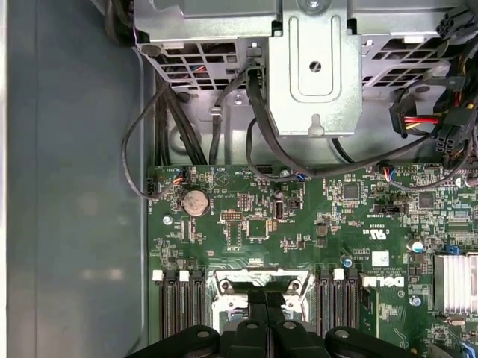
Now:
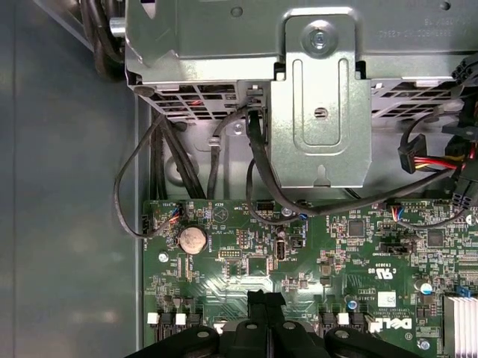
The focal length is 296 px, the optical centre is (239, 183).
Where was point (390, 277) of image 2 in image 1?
[384, 237]
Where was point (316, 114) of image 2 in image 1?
[310, 67]
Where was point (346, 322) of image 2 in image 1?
[342, 277]
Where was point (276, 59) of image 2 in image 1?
[274, 17]
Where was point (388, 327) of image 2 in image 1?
[381, 286]
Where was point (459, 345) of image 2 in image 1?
[448, 301]
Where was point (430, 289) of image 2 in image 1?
[421, 247]
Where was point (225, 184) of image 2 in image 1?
[226, 152]
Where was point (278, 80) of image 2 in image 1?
[276, 36]
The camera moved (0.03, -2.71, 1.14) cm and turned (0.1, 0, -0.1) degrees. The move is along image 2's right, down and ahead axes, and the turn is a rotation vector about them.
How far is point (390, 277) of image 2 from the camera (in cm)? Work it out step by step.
In image 1: (384, 237)
Lens distortion: small
With the camera's turn undone = (384, 237) rotated by (-0.1, 0, 0.1) degrees = (384, 238)
Disparity in y = 238 - 277 = -39 px
Pixels from centre = 238 - 183 = 55 px
Depth = (focal length * move down - pixels from centre * move ahead) / disparity = (296 * (-2.71) - 55 * 1.14) / (-39) = (-802.16 - 62.7) / (-39) = -864.86 / (-39) = 22.2 cm
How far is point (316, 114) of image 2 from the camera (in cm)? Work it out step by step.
In image 1: (310, 67)
Lens distortion: small
With the camera's turn undone = (310, 67) rotated by (-0.1, 0, 0.1) degrees = (310, 68)
Disparity in y = 68 - 114 = -46 px
Pixels from centre = 68 - 183 = -115 px
Depth = (focal length * move down - pixels from centre * move ahead) / disparity = (296 * (-2.71) - (-115) * 1.14) / (-46) = (-802.16 - (-131.1)) / (-46) = -671.06 / (-46) = 14.6 cm
